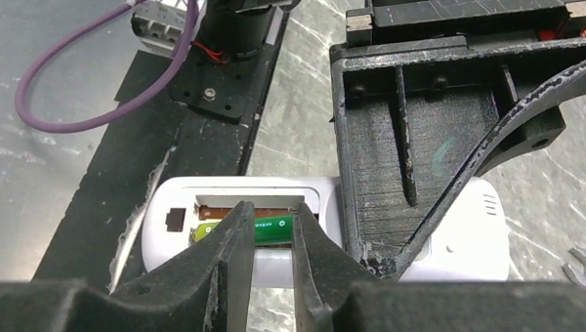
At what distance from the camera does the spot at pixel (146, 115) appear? It's 379 millimetres away.
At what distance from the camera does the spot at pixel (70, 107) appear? It's 362 millimetres away.
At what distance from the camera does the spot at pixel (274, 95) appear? It's 439 millimetres away.
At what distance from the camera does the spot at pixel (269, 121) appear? It's 421 millimetres away.
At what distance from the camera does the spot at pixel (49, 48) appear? It's 384 millimetres away.
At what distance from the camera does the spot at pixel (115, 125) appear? It's 366 millimetres away.
